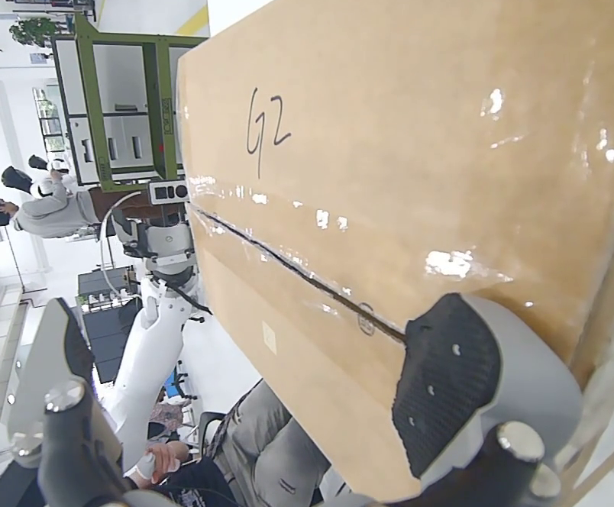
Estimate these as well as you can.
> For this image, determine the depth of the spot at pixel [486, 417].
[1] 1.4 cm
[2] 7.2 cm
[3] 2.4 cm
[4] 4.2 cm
[2] 7.2 cm
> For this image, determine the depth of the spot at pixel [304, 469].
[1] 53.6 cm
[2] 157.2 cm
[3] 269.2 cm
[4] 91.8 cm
[4] 91.8 cm
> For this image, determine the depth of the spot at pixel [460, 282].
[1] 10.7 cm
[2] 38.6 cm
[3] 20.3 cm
[1] 10.7 cm
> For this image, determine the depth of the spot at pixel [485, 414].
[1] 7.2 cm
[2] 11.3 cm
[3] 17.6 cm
[1] 7.2 cm
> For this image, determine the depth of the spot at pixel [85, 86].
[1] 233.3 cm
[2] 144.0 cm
[2] 144.0 cm
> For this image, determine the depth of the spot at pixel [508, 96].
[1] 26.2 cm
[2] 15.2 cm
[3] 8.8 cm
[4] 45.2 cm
[3] 8.8 cm
